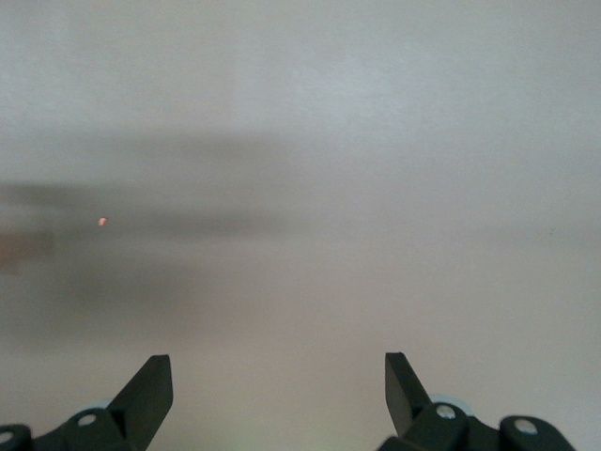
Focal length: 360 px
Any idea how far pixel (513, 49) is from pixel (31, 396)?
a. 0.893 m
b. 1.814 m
a

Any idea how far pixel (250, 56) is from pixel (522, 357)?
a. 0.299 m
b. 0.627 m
b

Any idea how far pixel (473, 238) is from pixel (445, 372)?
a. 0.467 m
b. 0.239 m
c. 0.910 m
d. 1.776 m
b

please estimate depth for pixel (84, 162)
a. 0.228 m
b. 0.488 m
b

